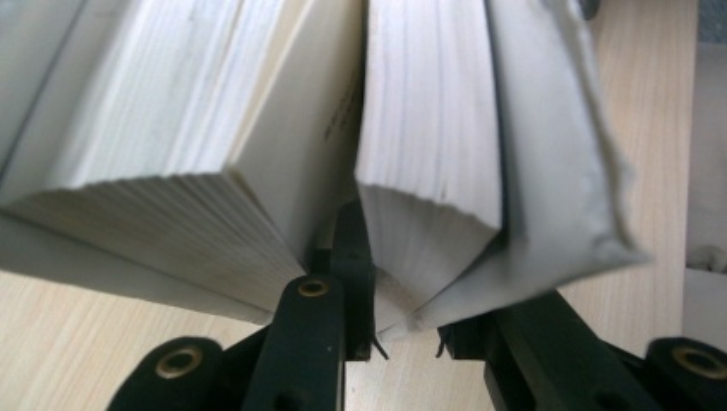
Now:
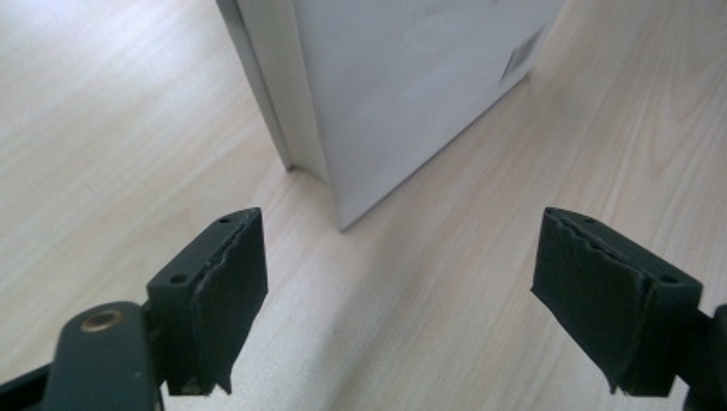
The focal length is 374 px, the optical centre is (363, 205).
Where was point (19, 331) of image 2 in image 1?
out of view
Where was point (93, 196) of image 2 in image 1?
[157, 336]
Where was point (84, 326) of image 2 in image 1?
on the gripper
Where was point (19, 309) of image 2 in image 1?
out of view
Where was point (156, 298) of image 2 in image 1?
on the gripper
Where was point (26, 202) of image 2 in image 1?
[115, 355]
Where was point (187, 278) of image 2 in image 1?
on the gripper
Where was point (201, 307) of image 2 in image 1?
on the gripper
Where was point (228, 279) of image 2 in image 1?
on the gripper
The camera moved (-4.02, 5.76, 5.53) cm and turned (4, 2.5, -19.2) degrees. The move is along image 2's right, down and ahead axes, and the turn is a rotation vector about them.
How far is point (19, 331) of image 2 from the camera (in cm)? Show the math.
Match in image 1: out of view, so can't triangulate
Depth by eye ≈ 15.8 cm
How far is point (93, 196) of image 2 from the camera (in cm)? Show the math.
Match in image 1: (157, 336)
Lens distortion: small
Without the rotation = (157, 336) rotated by (-4, -2.5, 19.2) degrees = (93, 287)
Disparity in y = 287 − 196 = 91 px
Pixels from centre = 287 − 205 = 82 px
Depth = (focal length × move down − pixels from centre × move ahead) ÷ disparity = (374 × 5.76 − 82 × 5.53) ÷ 91 = (2154.24 − 453.46) ÷ 91 = 1700.78 ÷ 91 = 18.7 cm
